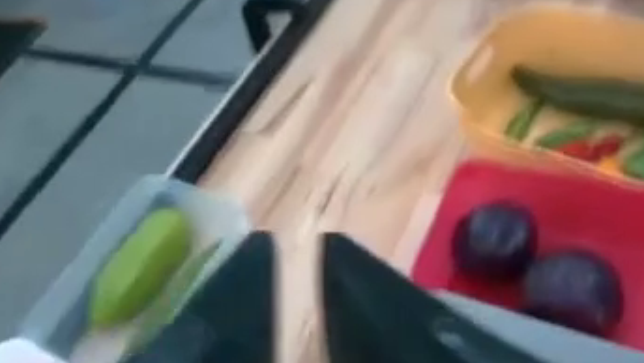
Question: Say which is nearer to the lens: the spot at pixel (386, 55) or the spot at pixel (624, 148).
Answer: the spot at pixel (624, 148)

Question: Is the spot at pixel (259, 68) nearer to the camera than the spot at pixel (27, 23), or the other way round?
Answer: the spot at pixel (259, 68)

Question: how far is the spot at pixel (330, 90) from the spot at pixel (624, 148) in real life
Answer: about 28.9 cm

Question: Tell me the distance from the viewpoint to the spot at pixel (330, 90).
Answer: about 68.0 cm

